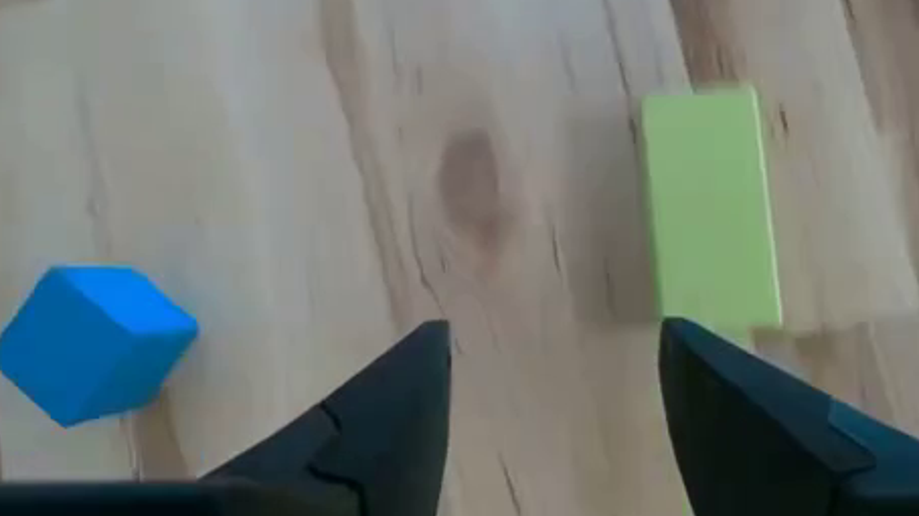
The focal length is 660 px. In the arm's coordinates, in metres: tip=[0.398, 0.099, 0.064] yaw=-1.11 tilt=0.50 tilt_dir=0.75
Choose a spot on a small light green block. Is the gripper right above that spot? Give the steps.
Small light green block: pixel (705, 164)
Spot straight below the gripper: (574, 332)
Gap right in the image ≈ 0.033 m
Gap up in the image ≈ 0.043 m
Image right, in the arm's axes = (cos(yaw), sin(yaw)) = (cos(-1.11), sin(-1.11)) = (0.445, -0.896)
Image up, in the arm's axes = (-sin(yaw), cos(yaw)) = (0.896, 0.445)
Move = gap right × image right + gap up × image up = 0.033 × (0.445, -0.896) + 0.043 × (0.896, 0.445) = (0.053, -0.010) m
New position = tip + move = (0.398, 0.099) + (0.053, -0.010) = (0.451, 0.089) m
Length of the move = √(0.053² + (-0.010)²) = 0.054 m
Lined up (within 0.02 m)? 0.054 ≥ 0.02, so no
